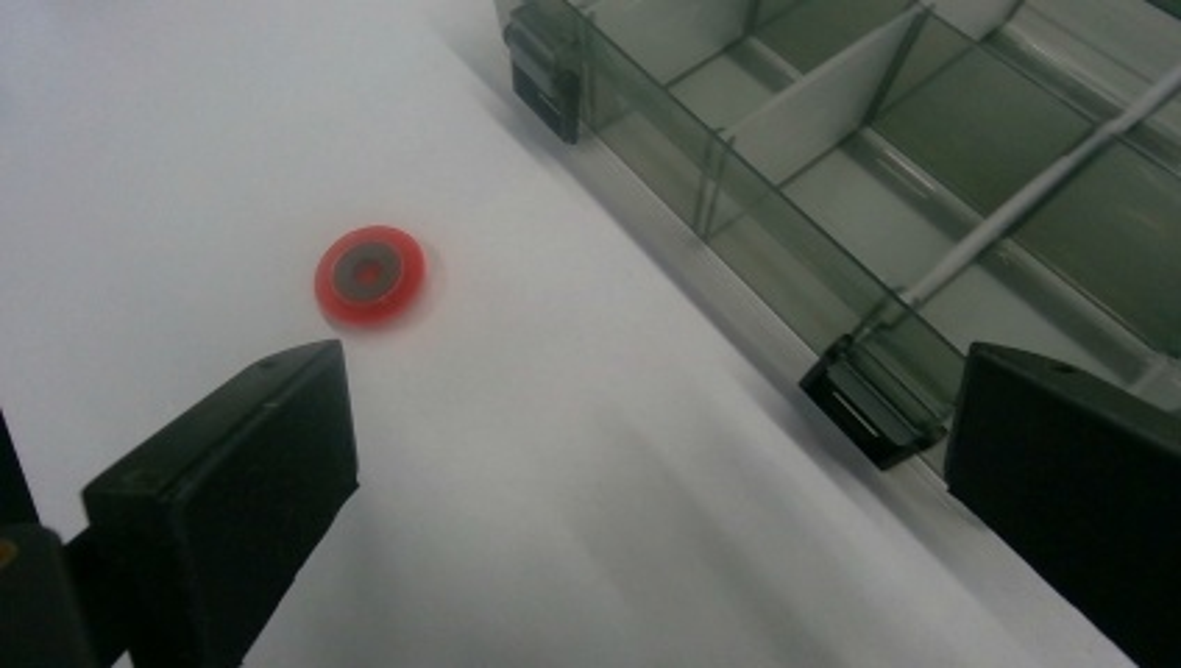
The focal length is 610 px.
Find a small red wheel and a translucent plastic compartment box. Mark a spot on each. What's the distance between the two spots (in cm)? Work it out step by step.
Small red wheel: at (371, 271), depth: about 15.8 cm
Translucent plastic compartment box: at (912, 154), depth: about 16.7 cm
Gap in the image plane: about 15.0 cm
Depth gap = 16.7 - 15.8 = 0.9 cm
Total distance = sqrt(gap in the image plane^2 + depth gap^2) = sqrt(15.0^2 + 0.9^2) = 15.0 cm
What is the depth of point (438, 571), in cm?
13.5
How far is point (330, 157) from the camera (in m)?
0.18
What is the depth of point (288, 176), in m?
0.18
